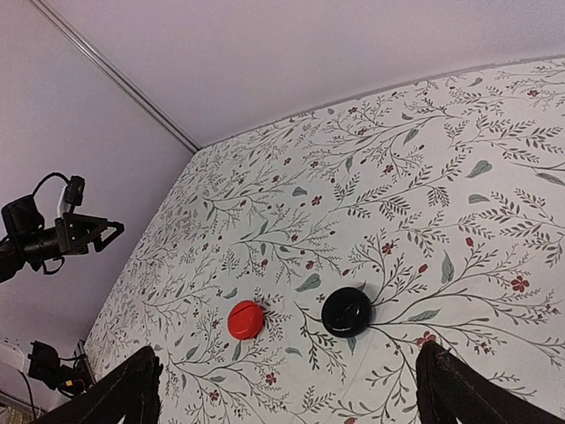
Input: Compute the depth of the red case @ (245, 319) in camera coordinates. Give it in millimetres.
Output: 331
Input: Hey, which is nearer the camera, the spot at pixel (43, 117) or the black case @ (347, 313)?
Output: black case @ (347, 313)
Input: I'd like the distance from the camera to the spot at pixel (119, 283). Give it in millimetres.
Output: 726
